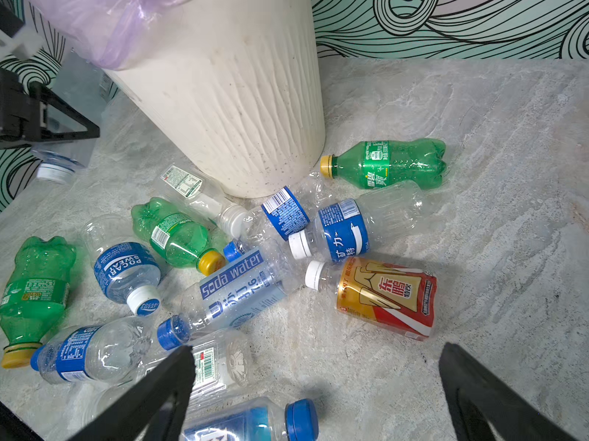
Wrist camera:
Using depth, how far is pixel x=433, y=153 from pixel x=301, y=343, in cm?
Roughly 26.0 cm.
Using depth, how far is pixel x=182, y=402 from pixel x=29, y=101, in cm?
Roughly 38.4 cm.
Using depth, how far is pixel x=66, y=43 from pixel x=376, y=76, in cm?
Roughly 72.9 cm.
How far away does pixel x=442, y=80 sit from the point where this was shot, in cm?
Estimated at 41.5 cm.
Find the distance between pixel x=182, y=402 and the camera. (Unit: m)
The camera is 0.092 m from pixel x=182, y=402.
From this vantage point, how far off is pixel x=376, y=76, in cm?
It's about 46.5 cm away.
